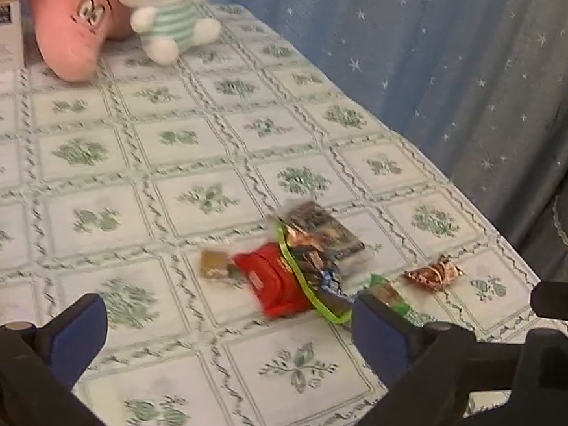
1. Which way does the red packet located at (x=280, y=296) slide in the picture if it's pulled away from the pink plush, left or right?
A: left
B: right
B: right
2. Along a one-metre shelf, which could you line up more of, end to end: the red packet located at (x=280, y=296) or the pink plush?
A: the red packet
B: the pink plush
A: the red packet
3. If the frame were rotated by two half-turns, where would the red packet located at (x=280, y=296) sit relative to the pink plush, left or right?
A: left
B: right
B: right
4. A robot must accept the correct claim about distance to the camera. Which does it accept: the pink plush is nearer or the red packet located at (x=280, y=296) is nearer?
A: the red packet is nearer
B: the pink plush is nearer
A: the red packet is nearer
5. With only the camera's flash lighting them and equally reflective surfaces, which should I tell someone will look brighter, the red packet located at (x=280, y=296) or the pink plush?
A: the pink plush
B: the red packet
B: the red packet
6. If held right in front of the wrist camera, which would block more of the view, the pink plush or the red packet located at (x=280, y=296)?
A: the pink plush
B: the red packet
A: the pink plush
